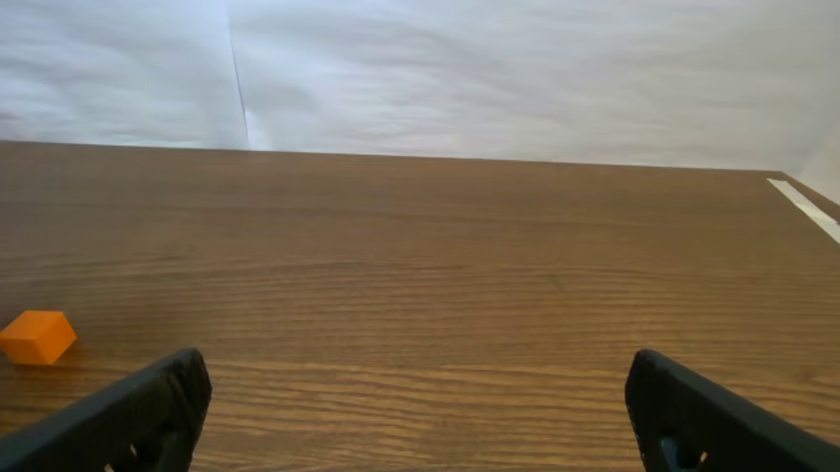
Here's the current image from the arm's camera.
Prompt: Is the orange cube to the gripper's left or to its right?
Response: Relative to my fingers, the orange cube is on my left.

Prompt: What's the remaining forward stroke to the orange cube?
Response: Looking down the gripper's axis, the fingertips are behind the orange cube by 117 mm.

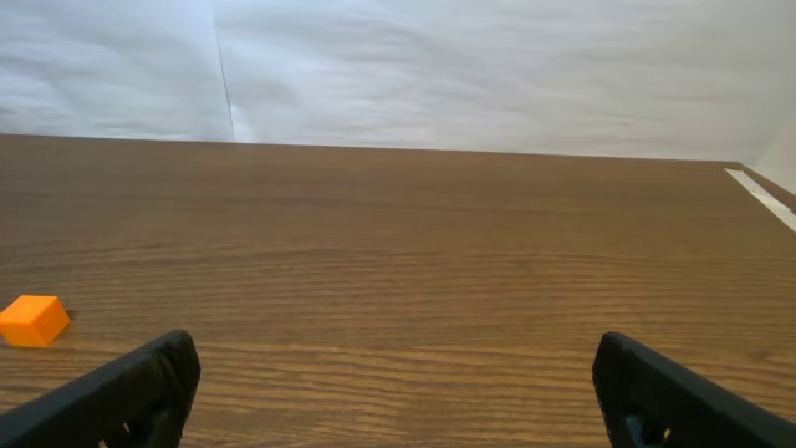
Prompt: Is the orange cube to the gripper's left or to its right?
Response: Relative to my fingers, the orange cube is on my left.

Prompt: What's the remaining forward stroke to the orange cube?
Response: Looking down the gripper's axis, the fingertips are behind the orange cube by 116 mm.

